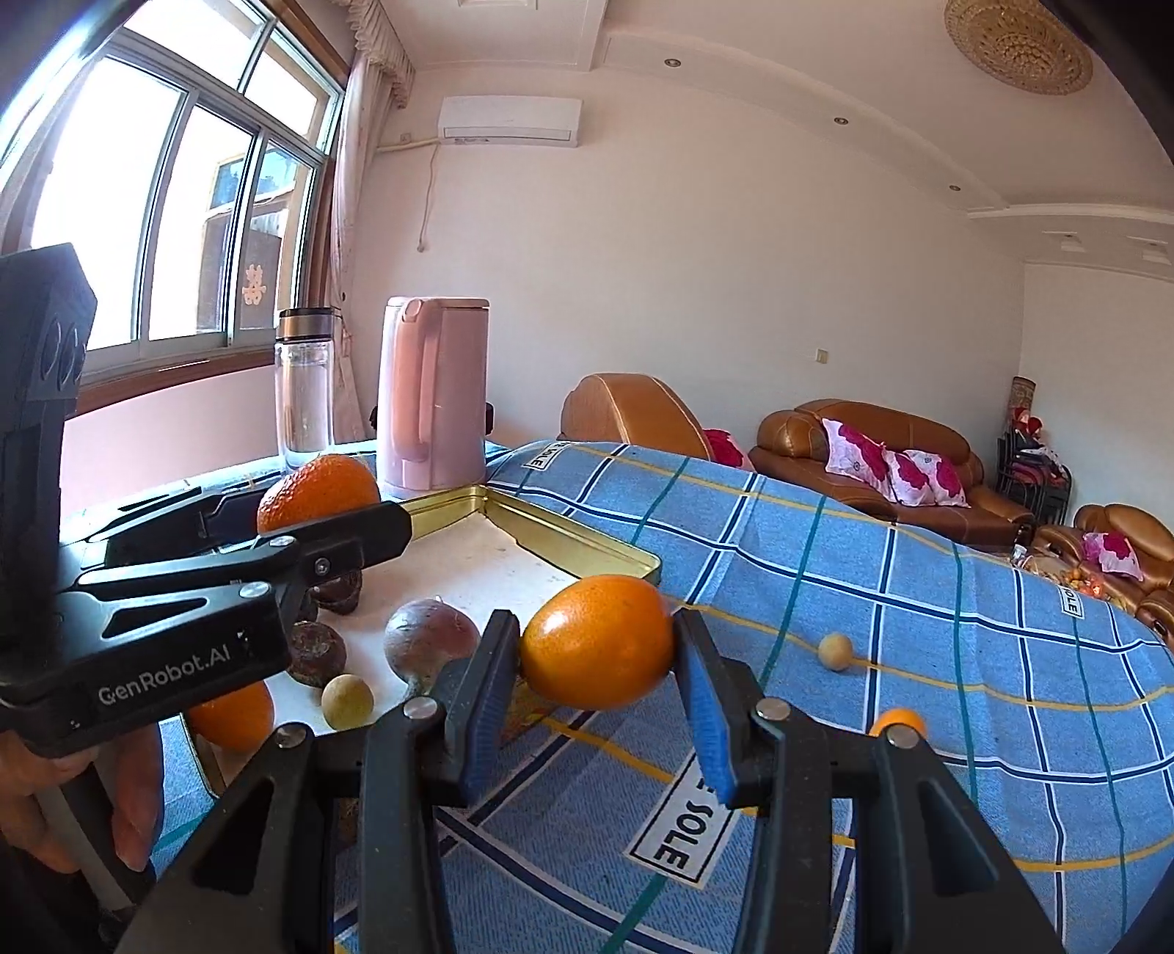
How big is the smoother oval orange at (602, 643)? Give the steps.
Actual size ≈ 3.8 cm
Opposite edges: (519, 643), (673, 643)
Apparent size = 673 - 519 = 154 px
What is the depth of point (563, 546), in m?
0.353
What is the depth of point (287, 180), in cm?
141.9
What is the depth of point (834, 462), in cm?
215.4
